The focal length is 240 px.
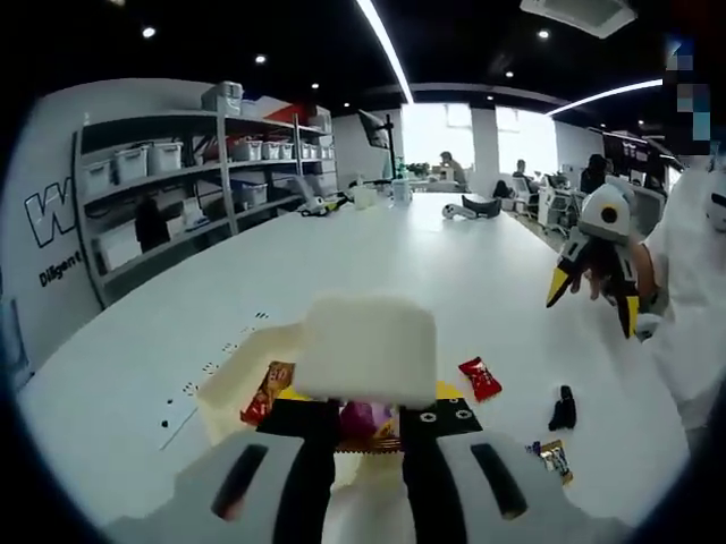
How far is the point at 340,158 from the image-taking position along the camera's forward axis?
16.395 feet

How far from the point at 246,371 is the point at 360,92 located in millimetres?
5370

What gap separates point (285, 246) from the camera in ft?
2.262

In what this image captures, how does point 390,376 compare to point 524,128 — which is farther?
point 524,128

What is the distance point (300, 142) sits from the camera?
303.6 centimetres

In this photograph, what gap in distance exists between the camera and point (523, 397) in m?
0.169

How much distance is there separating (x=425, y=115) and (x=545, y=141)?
3.001 metres

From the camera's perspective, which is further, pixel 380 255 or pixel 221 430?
pixel 380 255

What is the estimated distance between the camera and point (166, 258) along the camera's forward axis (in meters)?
1.724

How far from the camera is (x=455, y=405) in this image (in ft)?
0.263

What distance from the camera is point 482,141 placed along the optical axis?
4.437m

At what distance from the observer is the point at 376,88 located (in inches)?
152.49

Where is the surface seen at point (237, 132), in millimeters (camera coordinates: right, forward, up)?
(-1644, 2310, 1762)

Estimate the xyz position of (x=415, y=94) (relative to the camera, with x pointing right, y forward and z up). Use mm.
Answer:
(1070, 4255, 4005)

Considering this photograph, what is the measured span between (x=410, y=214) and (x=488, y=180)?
4922mm

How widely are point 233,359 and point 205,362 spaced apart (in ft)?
0.255

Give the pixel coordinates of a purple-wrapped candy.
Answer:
(363, 418)

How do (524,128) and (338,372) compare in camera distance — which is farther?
(524,128)

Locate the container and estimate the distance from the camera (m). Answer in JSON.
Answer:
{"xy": [233, 380], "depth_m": 0.200}
